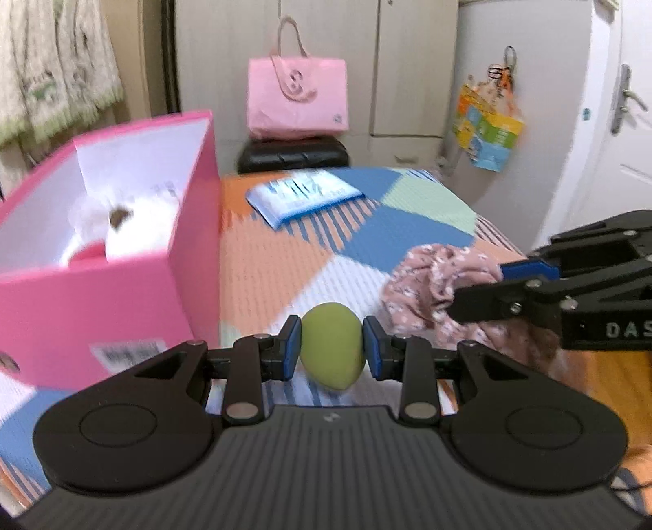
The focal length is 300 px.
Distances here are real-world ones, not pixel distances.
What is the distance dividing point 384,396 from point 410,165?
120.9cm

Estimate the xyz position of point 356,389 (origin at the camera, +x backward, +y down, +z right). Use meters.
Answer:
(-0.176, 0.086, 0.017)

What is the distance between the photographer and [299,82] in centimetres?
84.2

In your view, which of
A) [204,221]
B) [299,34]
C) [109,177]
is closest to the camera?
[204,221]

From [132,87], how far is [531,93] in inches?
53.54

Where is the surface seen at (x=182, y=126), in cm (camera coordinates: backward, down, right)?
(-31.3, -15.0, -17.6)

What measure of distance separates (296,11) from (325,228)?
890mm

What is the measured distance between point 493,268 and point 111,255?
0.226 m

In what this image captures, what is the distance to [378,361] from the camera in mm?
106

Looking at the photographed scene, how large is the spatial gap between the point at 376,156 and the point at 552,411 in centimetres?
121.7

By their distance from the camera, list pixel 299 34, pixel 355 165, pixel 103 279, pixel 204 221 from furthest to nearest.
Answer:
1. pixel 355 165
2. pixel 299 34
3. pixel 204 221
4. pixel 103 279

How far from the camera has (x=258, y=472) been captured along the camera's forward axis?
4.1 centimetres

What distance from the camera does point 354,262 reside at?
27.8 cm

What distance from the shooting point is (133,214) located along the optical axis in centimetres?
17.0

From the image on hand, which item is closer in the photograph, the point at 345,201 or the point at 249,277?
the point at 249,277

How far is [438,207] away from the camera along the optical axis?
0.376 metres

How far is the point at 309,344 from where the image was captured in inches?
5.96

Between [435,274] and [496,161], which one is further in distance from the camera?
[496,161]

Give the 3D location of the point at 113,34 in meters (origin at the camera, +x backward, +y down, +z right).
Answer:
(-0.675, -0.799, -0.792)

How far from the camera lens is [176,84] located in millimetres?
854

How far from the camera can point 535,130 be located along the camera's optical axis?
2.212 feet

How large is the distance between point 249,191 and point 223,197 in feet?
0.133

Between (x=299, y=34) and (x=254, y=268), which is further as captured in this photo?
(x=299, y=34)
